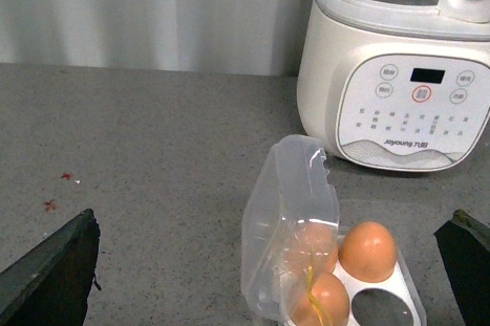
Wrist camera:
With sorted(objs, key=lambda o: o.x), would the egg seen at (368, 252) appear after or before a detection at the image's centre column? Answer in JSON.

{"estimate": "after"}

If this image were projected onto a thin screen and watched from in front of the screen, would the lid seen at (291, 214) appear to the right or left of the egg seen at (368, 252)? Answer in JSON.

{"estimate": "left"}

